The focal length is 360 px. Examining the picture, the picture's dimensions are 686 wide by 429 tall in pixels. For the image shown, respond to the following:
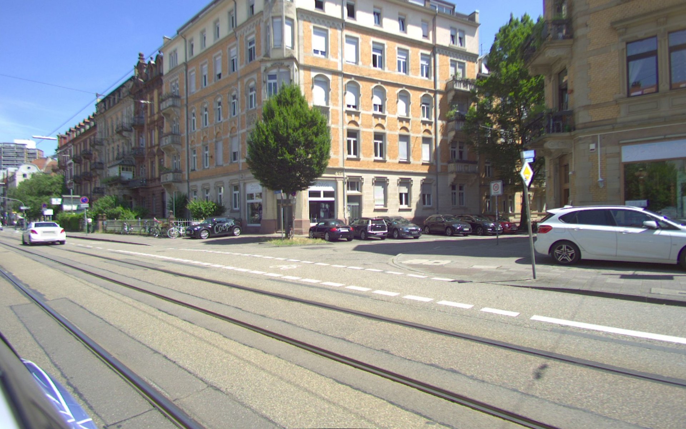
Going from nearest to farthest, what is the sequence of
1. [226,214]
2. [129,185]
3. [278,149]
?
[278,149], [226,214], [129,185]

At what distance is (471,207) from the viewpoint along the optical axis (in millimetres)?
34806

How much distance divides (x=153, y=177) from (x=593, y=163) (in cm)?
4324

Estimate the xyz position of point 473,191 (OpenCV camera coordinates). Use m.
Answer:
(13.31, -2.06, 34.97)

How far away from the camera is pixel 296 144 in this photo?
2050cm

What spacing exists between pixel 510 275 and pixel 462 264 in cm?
240

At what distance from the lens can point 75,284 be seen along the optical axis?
8.05 metres

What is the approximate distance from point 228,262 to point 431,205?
81.3 feet

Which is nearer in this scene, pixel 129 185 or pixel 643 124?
pixel 643 124

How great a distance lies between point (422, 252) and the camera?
14.9 meters

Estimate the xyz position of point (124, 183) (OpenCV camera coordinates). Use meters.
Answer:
(-26.55, -3.65, 44.43)

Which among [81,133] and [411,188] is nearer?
[411,188]

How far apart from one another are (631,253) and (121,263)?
49.1ft

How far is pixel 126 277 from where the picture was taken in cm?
907

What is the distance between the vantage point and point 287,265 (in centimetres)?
1112

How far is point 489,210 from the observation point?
120 ft

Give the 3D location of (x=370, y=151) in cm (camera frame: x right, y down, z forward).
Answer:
(278, -505, 2991)

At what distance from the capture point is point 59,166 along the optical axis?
70.2 m

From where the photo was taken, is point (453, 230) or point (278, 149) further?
point (453, 230)

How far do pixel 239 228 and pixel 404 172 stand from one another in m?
14.8

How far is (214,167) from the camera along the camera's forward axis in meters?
32.5

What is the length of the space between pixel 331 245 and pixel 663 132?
14.7 m

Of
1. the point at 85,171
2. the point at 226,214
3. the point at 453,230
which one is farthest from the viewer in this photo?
the point at 85,171
